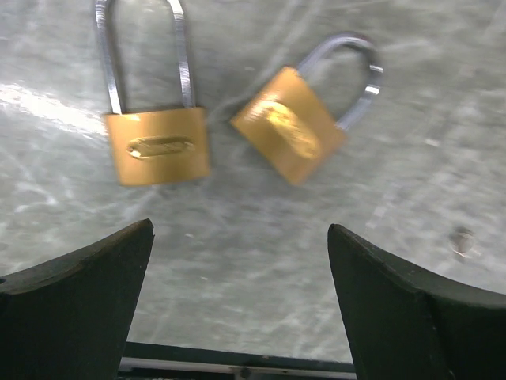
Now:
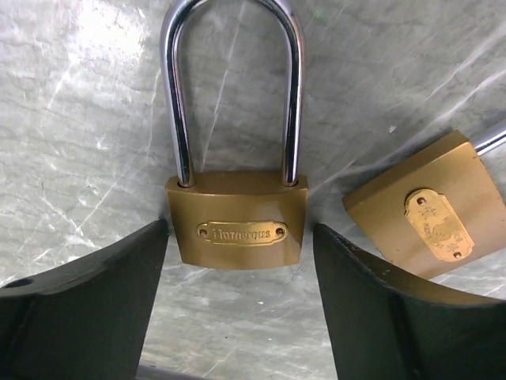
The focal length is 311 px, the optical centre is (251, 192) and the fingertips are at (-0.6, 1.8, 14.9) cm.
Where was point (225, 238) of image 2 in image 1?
[150, 152]
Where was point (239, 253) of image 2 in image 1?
[162, 165]
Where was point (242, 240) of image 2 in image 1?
[163, 152]
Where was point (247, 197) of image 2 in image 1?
[162, 114]
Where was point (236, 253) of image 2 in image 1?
[159, 165]
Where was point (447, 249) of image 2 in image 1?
[301, 147]
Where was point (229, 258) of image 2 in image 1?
[155, 171]
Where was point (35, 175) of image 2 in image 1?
out of view
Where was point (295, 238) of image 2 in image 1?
[201, 150]
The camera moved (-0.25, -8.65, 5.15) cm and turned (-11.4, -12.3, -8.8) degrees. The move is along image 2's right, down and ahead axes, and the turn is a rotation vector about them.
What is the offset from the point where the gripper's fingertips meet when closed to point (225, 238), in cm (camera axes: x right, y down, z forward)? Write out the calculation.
In image 1: (150, 152)
Lens distortion: small
Without the rotation = (150, 152) rotated by (11.4, 12.3, 8.8) degrees = (229, 80)
Disparity in y = 80 - 238 = -158 px
Pixels from centre = 80 - 192 = -112 px
Depth = (focal length * move down - pixels from centre * move ahead) / disparity = (311 * (-8.65) - (-112) * 5.15) / (-158) = (-2690.15 - (-576.8)) / (-158) = -2113.35 / (-158) = 13.4 cm
Right of the camera = (x - centre x) * depth / focal length = (225 - 251) * 13.4 / 311 = -1.1 cm
Down from the camera = (y - centre y) * depth / focal length = (238 - 192) * 13.4 / 311 = 2.0 cm
Offset = (right, down, depth) - fingertips = (-1.1, 2.0, 13.4) - (-0.6, 1.8, 14.9) = (-0.5, 0.2, -1.5) cm
Would closing now pinch that exact spot? maybe
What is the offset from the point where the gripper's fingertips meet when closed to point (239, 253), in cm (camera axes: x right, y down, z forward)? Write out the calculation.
In image 1: (162, 165)
Lens distortion: small
Without the rotation = (162, 165) rotated by (11.4, 12.3, 8.8) degrees = (239, 94)
Disparity in y = 94 - 253 = -159 px
Pixels from centre = 94 - 192 = -98 px
Depth = (focal length * move down - pixels from centre * move ahead) / disparity = (311 * (-8.65) - (-98) * 5.15) / (-159) = (-2690.15 - (-504.7)) / (-159) = -2185.45 / (-159) = 13.7 cm
Right of the camera = (x - centre x) * depth / focal length = (239 - 251) * 13.7 / 311 = -0.5 cm
Down from the camera = (y - centre y) * depth / focal length = (253 - 192) * 13.7 / 311 = 2.7 cm
Offset = (right, down, depth) - fingertips = (-0.5, 2.7, 13.7) - (-0.6, 1.8, 14.9) = (0.1, 0.9, -1.2) cm
Would closing now pinch that exact spot? yes
